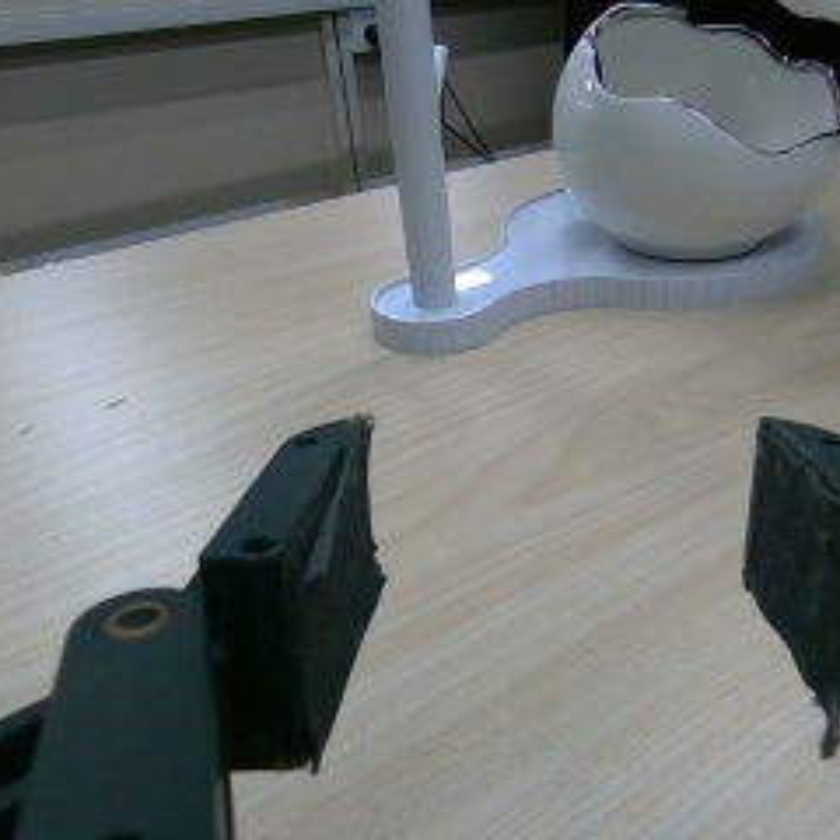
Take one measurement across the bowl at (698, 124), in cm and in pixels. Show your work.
True span: about 12.4 cm
Opposite edges: (557, 98), (824, 182)
Span in pixels = sqrt((824 - 557)^2 + (182 - 98)^2) = 280 px
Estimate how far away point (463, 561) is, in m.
0.214
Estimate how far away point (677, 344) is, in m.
0.320
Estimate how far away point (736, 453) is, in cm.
25.2
